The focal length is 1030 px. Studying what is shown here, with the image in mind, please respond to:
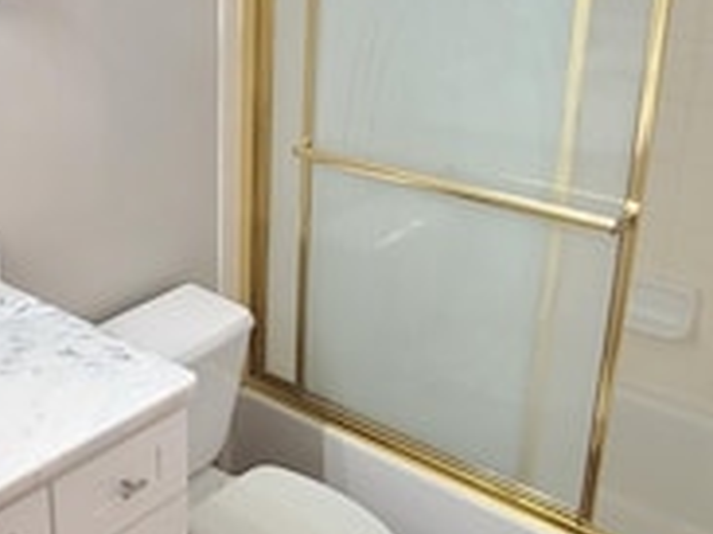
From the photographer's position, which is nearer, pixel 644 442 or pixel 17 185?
pixel 17 185

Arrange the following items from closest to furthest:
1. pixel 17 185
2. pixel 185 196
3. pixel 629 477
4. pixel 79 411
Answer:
pixel 79 411 → pixel 17 185 → pixel 185 196 → pixel 629 477

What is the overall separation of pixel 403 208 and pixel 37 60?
2.85 feet

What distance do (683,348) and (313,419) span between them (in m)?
0.89

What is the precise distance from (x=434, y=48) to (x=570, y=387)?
2.30 feet

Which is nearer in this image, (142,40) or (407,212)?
(142,40)

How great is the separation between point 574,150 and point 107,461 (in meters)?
1.05

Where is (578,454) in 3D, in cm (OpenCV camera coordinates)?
(38, 35, 217)

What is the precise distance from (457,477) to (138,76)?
104 cm

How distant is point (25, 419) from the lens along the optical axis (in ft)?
4.56

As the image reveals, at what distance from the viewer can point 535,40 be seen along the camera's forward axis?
2012 mm

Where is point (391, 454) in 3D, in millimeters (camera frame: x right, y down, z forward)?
(50, 390, 2315)

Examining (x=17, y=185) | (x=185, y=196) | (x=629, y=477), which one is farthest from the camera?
(x=629, y=477)

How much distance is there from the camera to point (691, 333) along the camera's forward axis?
2.71m

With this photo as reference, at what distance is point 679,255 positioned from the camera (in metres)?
2.66

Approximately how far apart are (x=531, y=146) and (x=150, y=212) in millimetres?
730

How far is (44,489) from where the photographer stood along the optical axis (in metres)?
1.33

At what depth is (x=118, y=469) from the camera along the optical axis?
1449 mm

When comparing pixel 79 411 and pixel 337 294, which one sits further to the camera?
pixel 337 294

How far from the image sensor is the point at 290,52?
7.22 feet

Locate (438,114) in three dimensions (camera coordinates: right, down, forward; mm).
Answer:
(142, -304, 2152)

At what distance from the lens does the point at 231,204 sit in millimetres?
2314

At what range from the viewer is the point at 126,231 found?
203 cm
